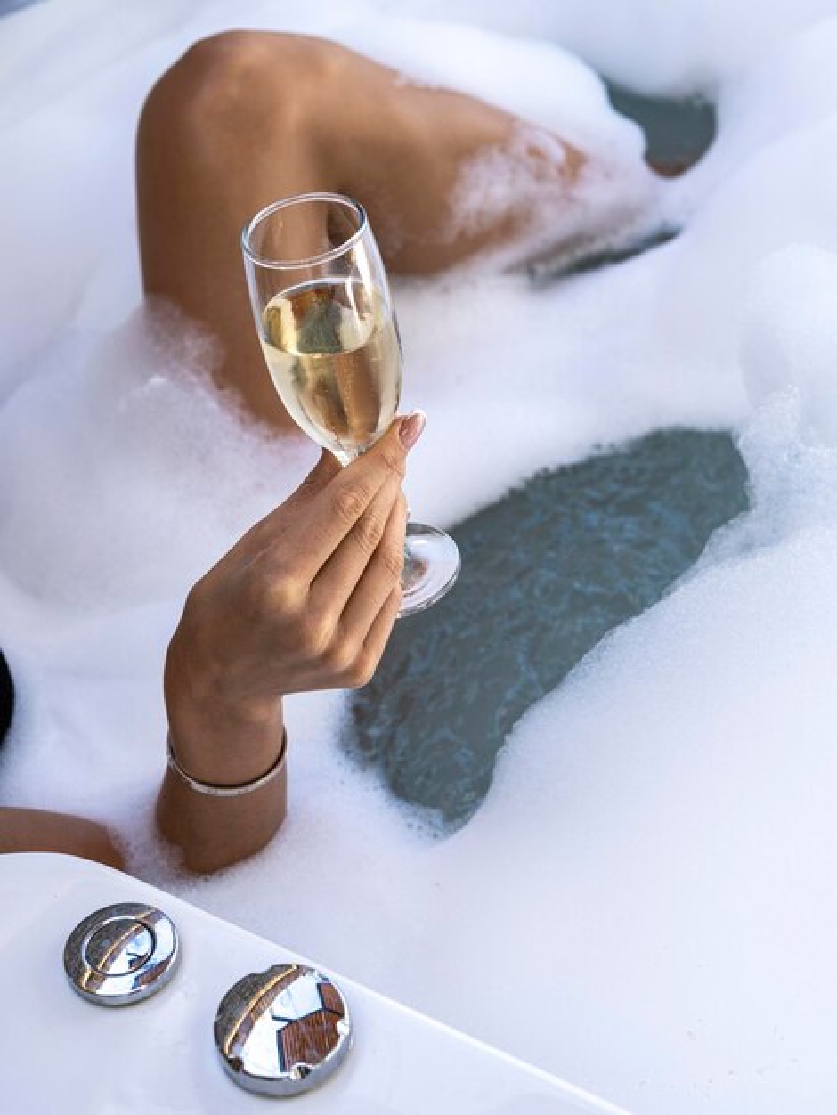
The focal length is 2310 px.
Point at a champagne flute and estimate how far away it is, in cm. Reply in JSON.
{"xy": [335, 348], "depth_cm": 102.6}
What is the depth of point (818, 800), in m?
1.10
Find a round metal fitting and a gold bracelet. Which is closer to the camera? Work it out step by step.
Round metal fitting: at (284, 1030), depth ≈ 84.9 cm
Gold bracelet: at (227, 788), depth ≈ 112.2 cm
Depths: 84.9 < 112.2
Answer: round metal fitting
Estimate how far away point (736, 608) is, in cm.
121.0
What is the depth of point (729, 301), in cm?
144.4
